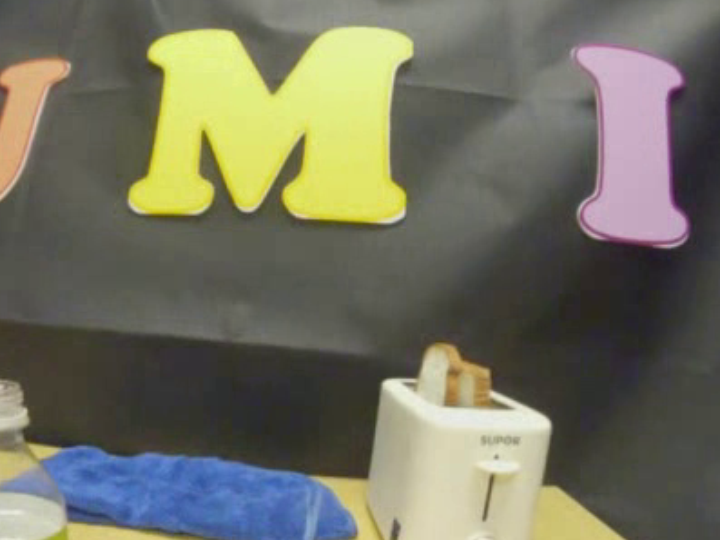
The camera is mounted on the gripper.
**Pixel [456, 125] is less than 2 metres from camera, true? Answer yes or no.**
yes

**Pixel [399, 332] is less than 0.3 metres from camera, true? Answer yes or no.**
no

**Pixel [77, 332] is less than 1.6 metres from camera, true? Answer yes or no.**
yes

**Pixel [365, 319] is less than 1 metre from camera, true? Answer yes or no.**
yes

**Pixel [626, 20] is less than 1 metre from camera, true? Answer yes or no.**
yes

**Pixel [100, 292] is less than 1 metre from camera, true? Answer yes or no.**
yes

